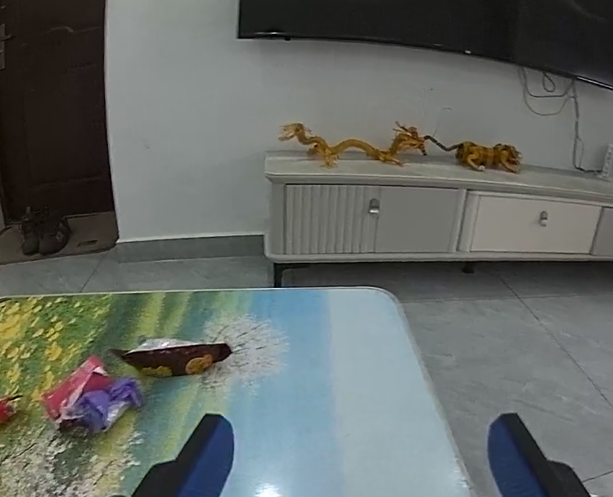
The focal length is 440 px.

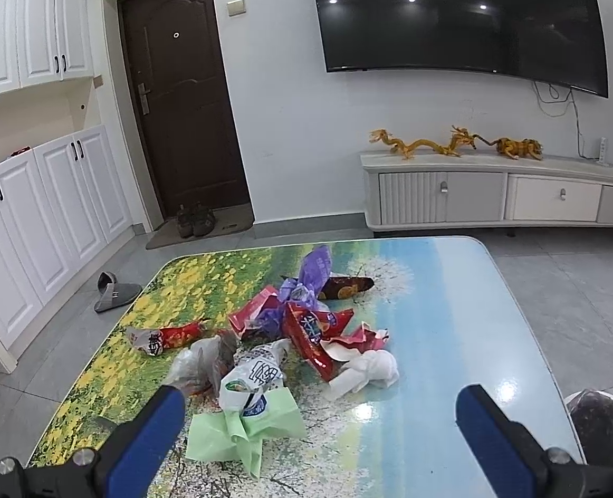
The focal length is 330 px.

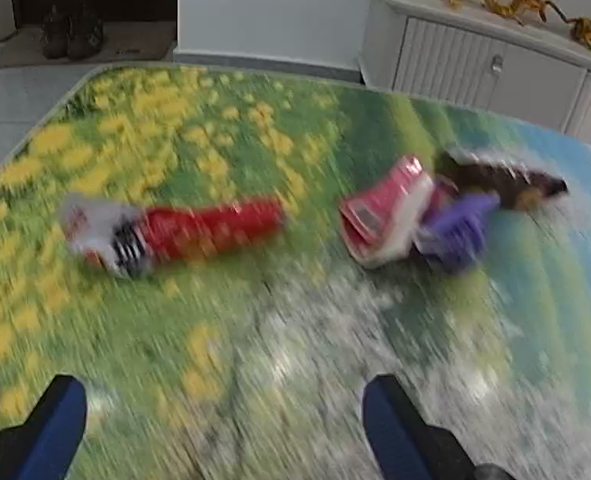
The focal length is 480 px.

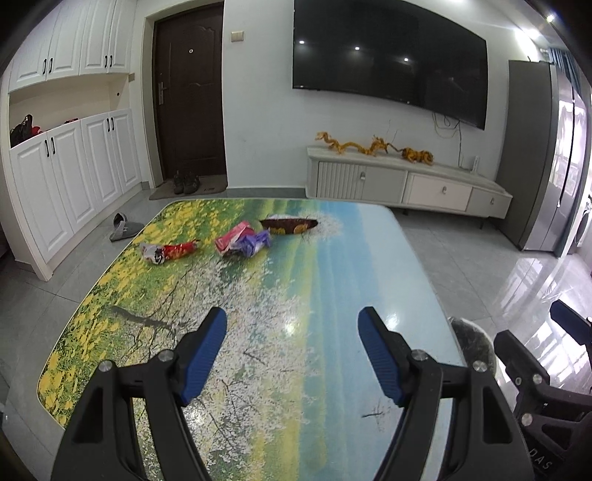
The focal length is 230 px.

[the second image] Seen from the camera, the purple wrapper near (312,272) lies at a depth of 0.363 m.
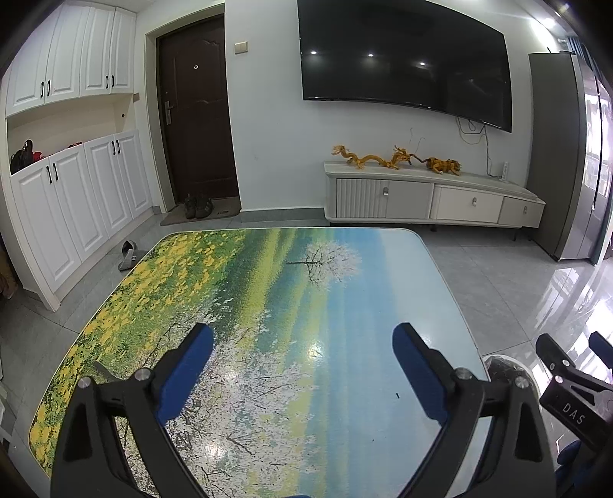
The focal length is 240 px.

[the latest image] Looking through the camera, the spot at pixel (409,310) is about 0.284 m away.
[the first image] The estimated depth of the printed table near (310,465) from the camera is 0.310 m.
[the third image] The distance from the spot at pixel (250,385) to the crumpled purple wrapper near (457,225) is 0.127 m.
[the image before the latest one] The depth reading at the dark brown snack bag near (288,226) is 0.418 m.
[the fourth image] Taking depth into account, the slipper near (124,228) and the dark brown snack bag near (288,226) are 1.418 m apart.
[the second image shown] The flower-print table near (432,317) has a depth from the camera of 0.358 m.
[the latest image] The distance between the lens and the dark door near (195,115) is 1.776 m.
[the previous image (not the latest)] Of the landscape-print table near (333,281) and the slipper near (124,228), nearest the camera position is the landscape-print table.
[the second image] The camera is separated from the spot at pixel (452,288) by 0.397 m.
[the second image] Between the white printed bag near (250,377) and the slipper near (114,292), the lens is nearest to the white printed bag.
